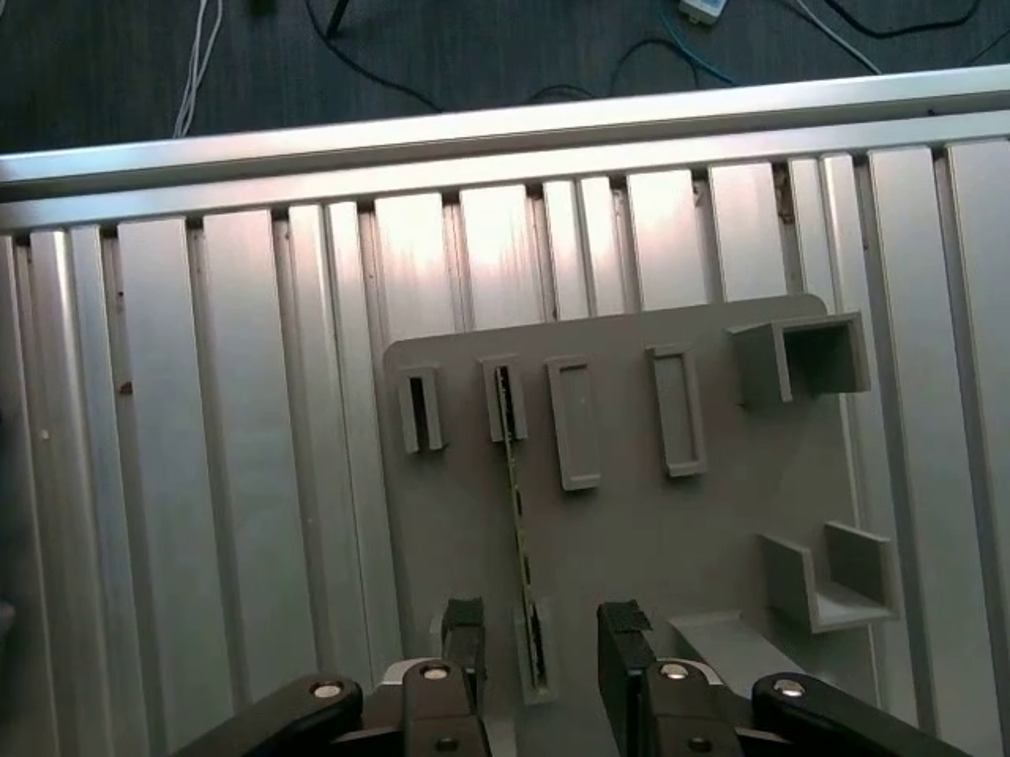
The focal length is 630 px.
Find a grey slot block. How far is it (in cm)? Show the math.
Position in the image: (674, 371)
Edges: (669, 345), (689, 476)
Span in the image = √((689 − 669)² + (476 − 345)²) = 133 px
Physical span ≈ 5.8 cm
Distance from the camera = focal length × physical span / span in the image = 630 × 5.8 / 133 = 27.5 cm
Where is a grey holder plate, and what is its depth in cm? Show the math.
Position in the image: (654, 480)
Edges: (396, 559), (852, 507)
Span in the image = √((852 − 396)² + (559 − 507)²) = 459 px
Physical span ≈ 21.3 cm
Distance from the camera = focal length × physical span / span in the image = 630 × 21.3 / 459 = 29.2 cm
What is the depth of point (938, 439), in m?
0.297
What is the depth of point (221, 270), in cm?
29.0
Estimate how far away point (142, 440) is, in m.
0.286
